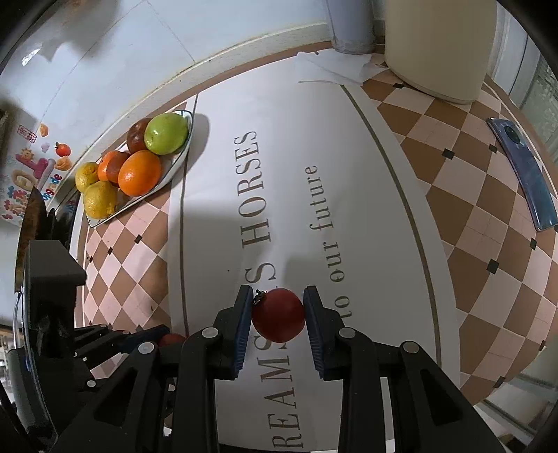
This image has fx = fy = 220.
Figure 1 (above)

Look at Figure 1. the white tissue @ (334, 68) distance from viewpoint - 0.224 meters.
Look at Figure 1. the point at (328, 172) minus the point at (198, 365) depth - 0.133 meters.
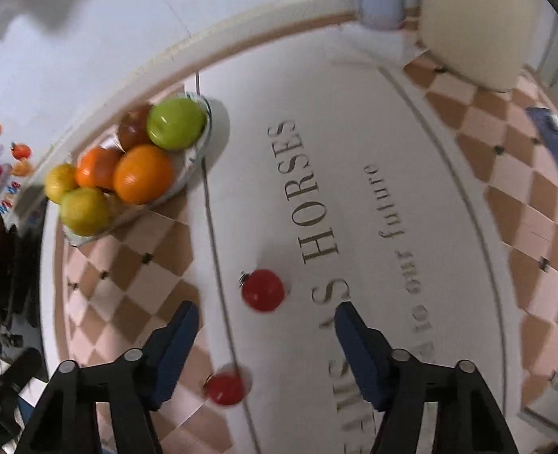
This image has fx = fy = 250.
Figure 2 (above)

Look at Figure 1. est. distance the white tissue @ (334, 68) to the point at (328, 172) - 0.179 meters.
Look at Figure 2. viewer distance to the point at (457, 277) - 0.154 meters.
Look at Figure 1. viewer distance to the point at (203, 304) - 0.193 meters.
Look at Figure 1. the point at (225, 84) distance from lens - 0.298 meters.
